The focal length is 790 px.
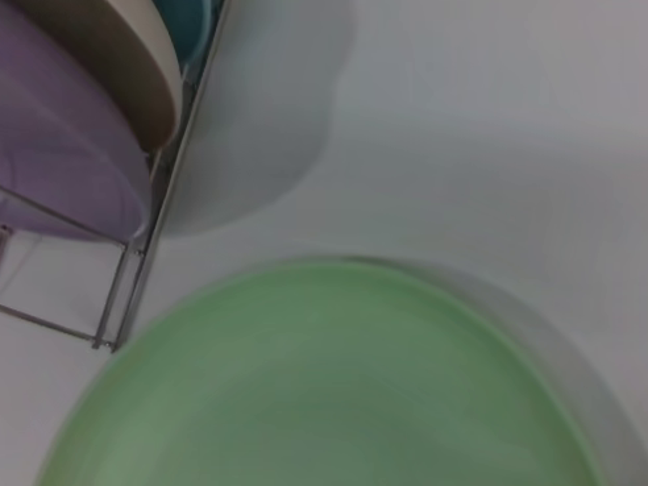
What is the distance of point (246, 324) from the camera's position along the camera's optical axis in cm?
27.3

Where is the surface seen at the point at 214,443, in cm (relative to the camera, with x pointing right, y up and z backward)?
(-3.7, -6.7, -26.9)

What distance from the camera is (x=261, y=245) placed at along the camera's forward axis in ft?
0.955

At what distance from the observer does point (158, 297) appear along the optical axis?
1.002ft

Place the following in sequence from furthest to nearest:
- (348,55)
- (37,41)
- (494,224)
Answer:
(348,55) > (494,224) > (37,41)

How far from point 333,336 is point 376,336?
0.015 metres

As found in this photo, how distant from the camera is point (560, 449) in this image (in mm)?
217

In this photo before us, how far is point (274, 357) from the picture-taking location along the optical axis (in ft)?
0.881

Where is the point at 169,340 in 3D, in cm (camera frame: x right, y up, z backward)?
(-5.4, -3.4, -28.1)

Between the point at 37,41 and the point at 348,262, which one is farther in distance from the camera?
the point at 348,262

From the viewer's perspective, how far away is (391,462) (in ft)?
0.784

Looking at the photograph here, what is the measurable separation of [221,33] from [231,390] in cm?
15.2

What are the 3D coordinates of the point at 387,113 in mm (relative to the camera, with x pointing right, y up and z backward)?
(23, 46, -285)

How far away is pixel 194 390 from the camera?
0.278 m

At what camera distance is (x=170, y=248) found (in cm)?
31.1

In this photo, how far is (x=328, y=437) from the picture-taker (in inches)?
9.88

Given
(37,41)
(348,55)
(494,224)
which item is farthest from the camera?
(348,55)

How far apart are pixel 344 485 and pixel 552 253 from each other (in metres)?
0.095

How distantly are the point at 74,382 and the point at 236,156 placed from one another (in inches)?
4.18

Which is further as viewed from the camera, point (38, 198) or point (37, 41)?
point (38, 198)

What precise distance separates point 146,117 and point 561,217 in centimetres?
14.1

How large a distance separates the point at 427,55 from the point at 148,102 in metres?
0.099

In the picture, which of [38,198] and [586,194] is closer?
[586,194]
